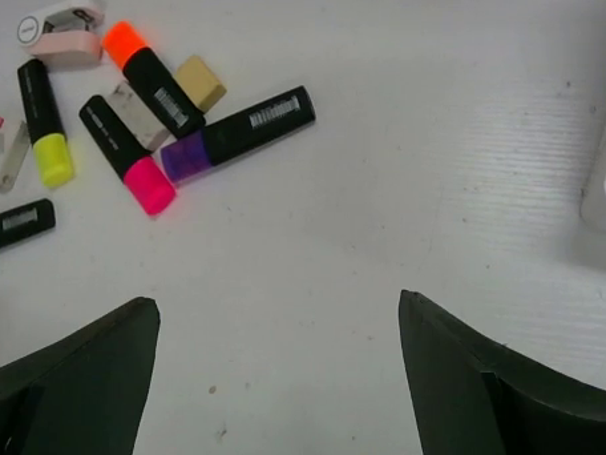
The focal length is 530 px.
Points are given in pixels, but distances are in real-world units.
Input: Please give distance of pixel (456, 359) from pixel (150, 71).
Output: 323 millimeters
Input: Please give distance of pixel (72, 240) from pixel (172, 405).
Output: 143 millimeters
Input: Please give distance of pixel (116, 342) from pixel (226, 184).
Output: 237 millimeters
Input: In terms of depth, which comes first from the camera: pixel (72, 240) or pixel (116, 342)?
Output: pixel (116, 342)
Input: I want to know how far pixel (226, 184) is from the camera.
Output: 345 millimeters
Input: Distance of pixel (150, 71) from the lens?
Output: 360 millimeters
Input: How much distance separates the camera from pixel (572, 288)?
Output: 269 millimeters
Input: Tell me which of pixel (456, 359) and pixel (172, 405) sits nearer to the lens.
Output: pixel (456, 359)
